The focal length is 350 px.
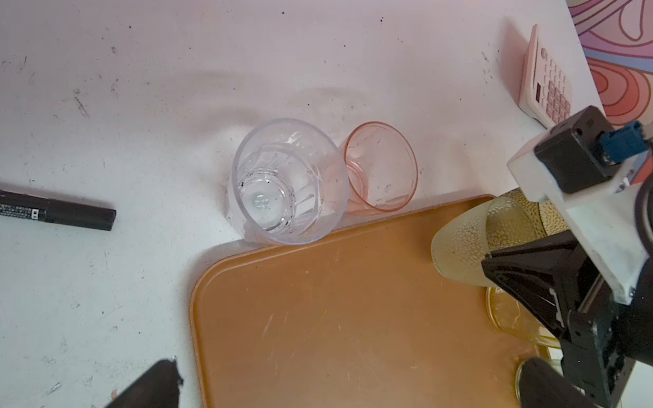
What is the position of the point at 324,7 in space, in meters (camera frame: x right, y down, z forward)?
(-0.002, -0.210, 0.391)

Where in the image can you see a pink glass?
(379,167)

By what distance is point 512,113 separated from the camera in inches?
19.67

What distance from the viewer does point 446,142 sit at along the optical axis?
1.420ft

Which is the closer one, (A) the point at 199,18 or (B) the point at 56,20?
(B) the point at 56,20

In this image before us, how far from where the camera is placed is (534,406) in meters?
0.087

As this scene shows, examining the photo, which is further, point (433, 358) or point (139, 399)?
point (433, 358)

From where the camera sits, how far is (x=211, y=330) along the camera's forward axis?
0.932 feet

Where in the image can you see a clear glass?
[286,183]

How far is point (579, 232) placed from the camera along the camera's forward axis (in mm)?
183

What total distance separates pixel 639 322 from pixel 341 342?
21.7 cm

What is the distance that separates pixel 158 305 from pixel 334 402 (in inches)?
6.43

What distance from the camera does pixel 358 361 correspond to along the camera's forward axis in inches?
12.95

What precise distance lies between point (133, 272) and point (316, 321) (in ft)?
0.492

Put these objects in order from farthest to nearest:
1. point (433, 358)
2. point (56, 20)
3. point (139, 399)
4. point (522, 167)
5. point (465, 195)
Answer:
point (465, 195), point (433, 358), point (56, 20), point (522, 167), point (139, 399)

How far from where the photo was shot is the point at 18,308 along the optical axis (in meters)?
0.244

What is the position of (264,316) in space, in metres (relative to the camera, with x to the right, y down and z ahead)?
(-0.050, 0.087, 0.302)

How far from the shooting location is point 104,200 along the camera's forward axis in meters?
0.273

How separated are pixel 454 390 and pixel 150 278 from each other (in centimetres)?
30.7
